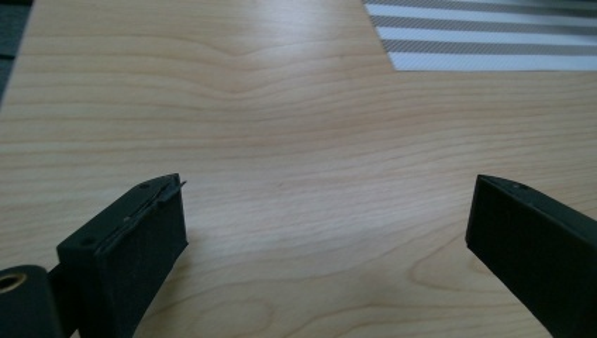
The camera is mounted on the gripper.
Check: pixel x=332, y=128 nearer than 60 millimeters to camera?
no
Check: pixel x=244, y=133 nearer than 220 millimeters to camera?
yes
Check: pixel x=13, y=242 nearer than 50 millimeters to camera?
no
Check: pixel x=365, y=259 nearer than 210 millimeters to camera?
yes
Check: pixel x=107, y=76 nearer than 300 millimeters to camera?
yes
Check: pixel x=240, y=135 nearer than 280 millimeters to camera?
yes
